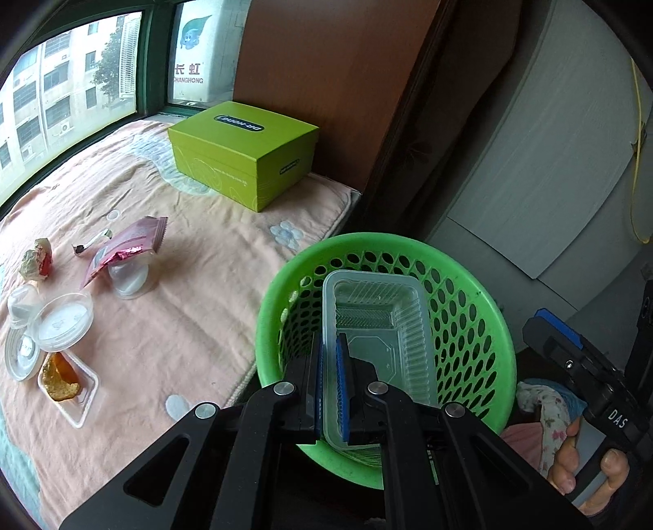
the lime-green box @ [245, 151] distance from viewpoint = 27cm.
the pink wrapper @ [126, 249] or the green perforated basket @ [384, 241] farther away = The green perforated basket.
the spot at [236, 79] distance from lens = 33cm.
estimated depth of the spot at [270, 425] = 6cm.
the pink blanket @ [196, 294] camera distance = 24cm.
distance from the pink wrapper @ [126, 249] to the lime-green box @ [245, 151] = 18cm.
camera-to-spot at [424, 251] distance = 30cm.
true distance the green perforated basket @ [384, 241] to the pink blanket @ [196, 294] = 22cm.
